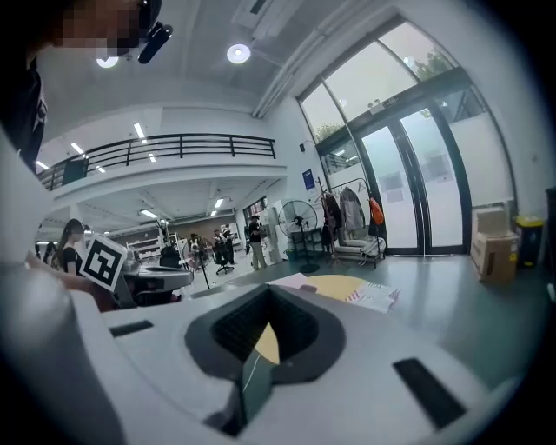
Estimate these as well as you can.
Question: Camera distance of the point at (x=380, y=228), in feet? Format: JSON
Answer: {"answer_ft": 6.8}

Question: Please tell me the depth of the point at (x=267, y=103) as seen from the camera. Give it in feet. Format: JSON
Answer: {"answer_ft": 10.2}

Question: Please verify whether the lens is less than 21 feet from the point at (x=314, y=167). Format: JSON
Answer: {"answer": true}

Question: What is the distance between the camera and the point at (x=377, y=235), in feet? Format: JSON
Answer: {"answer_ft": 6.1}

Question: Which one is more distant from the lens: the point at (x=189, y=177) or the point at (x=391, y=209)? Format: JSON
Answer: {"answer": "point at (x=189, y=177)"}

